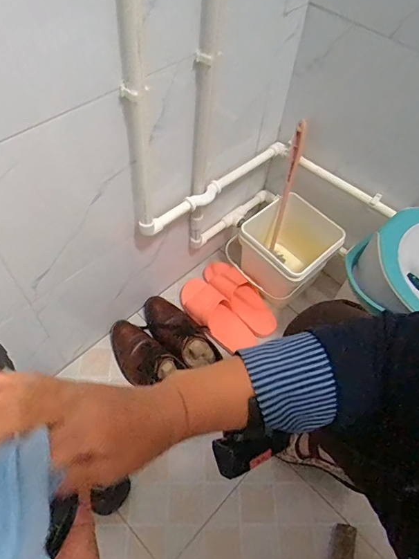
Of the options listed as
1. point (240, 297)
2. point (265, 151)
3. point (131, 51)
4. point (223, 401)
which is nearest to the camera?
point (223, 401)

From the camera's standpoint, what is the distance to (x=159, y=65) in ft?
1.873

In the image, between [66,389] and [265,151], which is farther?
[265,151]

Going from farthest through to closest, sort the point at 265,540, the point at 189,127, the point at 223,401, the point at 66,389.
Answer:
the point at 265,540 > the point at 189,127 > the point at 223,401 > the point at 66,389

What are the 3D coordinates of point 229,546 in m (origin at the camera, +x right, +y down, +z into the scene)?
(0.037, 0.502, 0.753)

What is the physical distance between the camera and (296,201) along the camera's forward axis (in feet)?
3.189

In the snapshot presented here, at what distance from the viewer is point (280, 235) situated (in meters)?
1.078

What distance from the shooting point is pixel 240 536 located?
0.761 m

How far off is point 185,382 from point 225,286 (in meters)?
0.704

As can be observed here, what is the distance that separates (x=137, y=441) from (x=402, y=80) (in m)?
0.752

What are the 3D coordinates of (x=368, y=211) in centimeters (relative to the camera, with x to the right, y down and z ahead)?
(34.4, -14.8, 85.1)

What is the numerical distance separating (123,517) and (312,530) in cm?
36.3

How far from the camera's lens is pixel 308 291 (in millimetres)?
1106

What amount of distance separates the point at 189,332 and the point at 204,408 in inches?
22.19

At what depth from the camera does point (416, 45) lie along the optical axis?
23.47 inches

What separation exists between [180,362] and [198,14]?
635mm

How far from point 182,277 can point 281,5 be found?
0.651 m

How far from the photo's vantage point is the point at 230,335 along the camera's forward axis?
3.161ft

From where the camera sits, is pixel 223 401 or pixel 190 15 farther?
pixel 190 15

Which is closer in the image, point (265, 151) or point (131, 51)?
point (131, 51)

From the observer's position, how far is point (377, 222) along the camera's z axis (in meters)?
0.856

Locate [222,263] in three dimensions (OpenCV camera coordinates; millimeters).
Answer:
(35, -43, 1084)

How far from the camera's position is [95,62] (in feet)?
1.650
